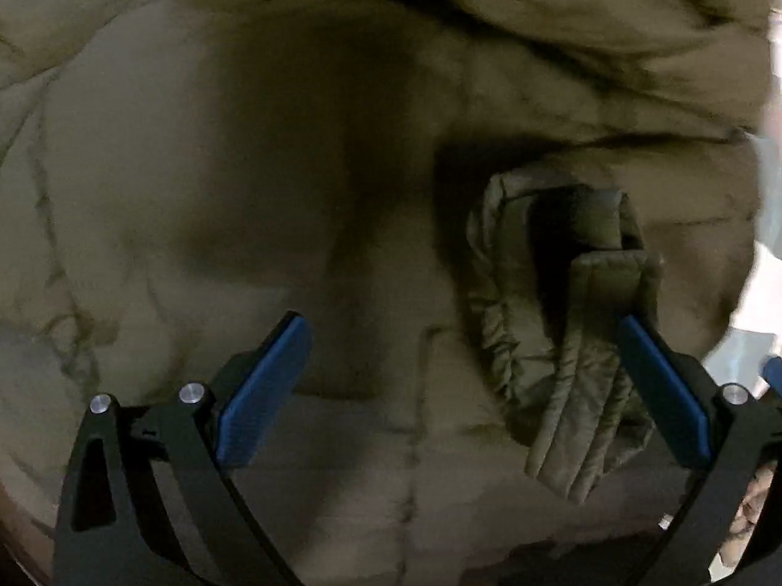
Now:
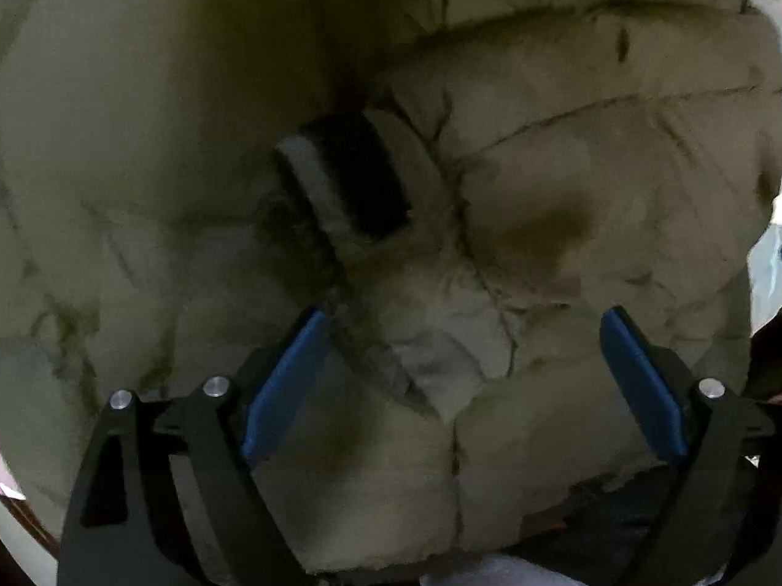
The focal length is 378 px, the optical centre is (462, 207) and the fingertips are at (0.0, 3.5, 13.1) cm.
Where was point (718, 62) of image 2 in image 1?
[699, 194]
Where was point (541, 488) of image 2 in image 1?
[482, 547]
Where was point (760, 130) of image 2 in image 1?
[726, 255]
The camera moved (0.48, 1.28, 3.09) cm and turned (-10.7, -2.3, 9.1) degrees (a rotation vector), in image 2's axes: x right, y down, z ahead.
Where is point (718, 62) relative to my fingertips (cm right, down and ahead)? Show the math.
In image 1: (699, 194)
Lens distortion: too large to triangulate
Depth by eye ≈ 18.6 cm
Right of the camera ≈ 16.2 cm
Down from the camera ≈ -9.2 cm
From the fingertips = (right, down, depth) − fingertips = (16.2, -9.2, 18.6) − (0.0, 3.5, 13.1) = (16.2, -12.7, 5.5) cm
Between the fingers? no
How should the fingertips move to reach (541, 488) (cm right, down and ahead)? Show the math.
In image 1: (482, 547)
Lens distortion: too large to triangulate
Depth by eye ≈ 20.6 cm
Right of the camera ≈ 5.5 cm
Down from the camera ≈ 19.7 cm
From the fingertips = (right, down, depth) − fingertips = (5.5, 19.7, 20.6) − (0.0, 3.5, 13.1) = (5.5, 16.2, 7.5) cm
Between the fingers? no
